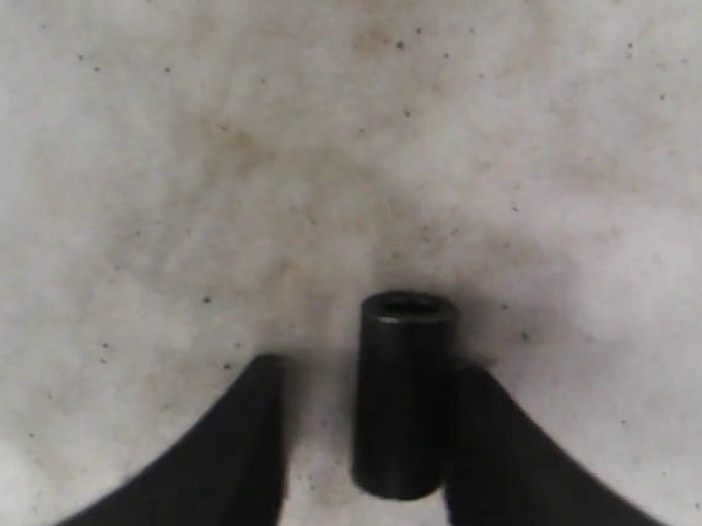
Q: Can you tell if point (263, 487) is closer to the camera than point (162, 421)?
A: Yes
Q: Does the gap between the lens and the black sleeve @ (404, 408) exceed 0.07 metres?
A: Yes
Q: Which one's further back, point (570, 173) or point (226, 443)?
A: Point (570, 173), by depth.
